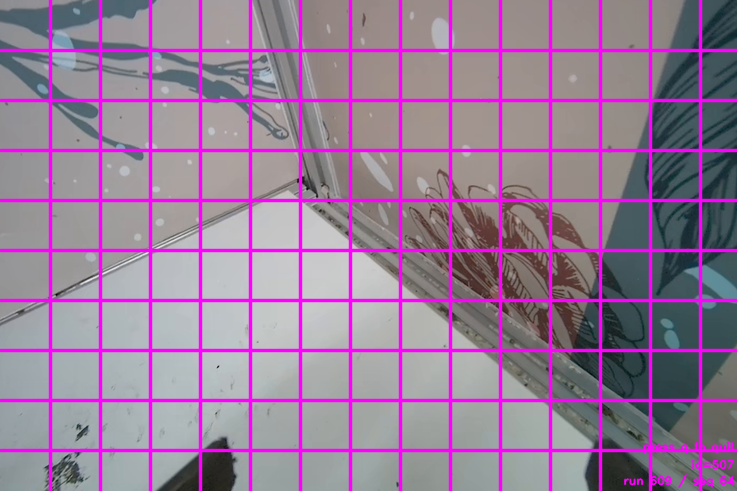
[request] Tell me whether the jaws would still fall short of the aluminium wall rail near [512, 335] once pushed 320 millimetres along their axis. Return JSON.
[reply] {"estimate": false}
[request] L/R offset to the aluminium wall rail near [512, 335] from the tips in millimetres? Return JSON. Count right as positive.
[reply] {"right_mm": 98}
